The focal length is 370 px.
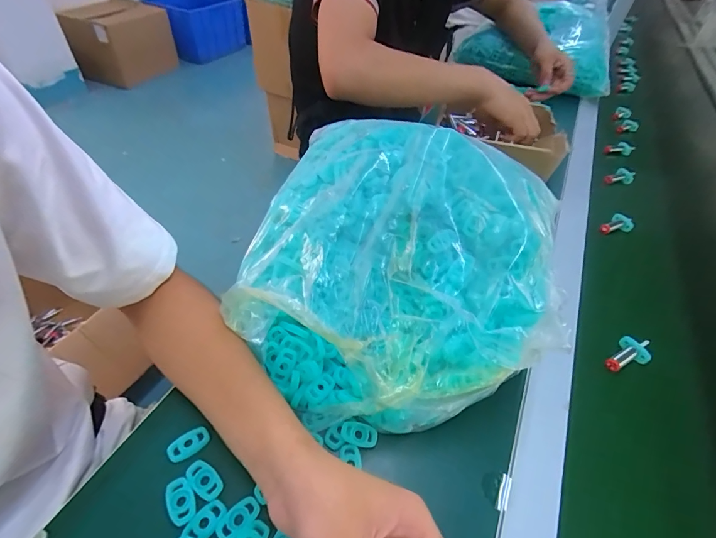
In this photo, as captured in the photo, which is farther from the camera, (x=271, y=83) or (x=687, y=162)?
(x=271, y=83)

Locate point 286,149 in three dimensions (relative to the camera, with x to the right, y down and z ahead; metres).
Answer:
(-0.394, -0.656, 2.020)

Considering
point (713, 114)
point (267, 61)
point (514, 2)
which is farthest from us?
point (267, 61)

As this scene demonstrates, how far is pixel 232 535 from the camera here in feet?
0.877

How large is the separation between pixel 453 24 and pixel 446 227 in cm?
148.4

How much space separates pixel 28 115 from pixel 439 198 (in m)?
0.323

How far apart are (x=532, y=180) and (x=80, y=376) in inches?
23.47

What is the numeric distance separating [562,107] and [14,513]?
1212mm

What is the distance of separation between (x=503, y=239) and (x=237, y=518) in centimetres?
32.5

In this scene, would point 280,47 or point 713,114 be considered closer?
point 713,114

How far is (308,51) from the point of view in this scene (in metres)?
0.734

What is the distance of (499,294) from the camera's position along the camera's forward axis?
33.9cm

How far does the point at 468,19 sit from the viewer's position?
1.388 meters

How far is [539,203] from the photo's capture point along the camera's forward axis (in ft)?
1.700

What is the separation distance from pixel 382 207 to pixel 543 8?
41.75 inches

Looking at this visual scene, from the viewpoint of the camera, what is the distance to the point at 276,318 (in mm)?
352

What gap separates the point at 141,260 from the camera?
12.28 inches

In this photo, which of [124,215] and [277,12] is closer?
[124,215]

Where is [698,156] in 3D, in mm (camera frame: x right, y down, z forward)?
(1124, -373, 1217)

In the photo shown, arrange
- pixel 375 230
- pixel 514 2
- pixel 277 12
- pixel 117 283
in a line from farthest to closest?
pixel 277 12
pixel 514 2
pixel 375 230
pixel 117 283

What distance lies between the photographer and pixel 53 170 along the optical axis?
23.8cm

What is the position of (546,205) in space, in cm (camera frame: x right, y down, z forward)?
(26.8, -9.0, 52.3)

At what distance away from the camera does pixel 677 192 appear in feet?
4.463
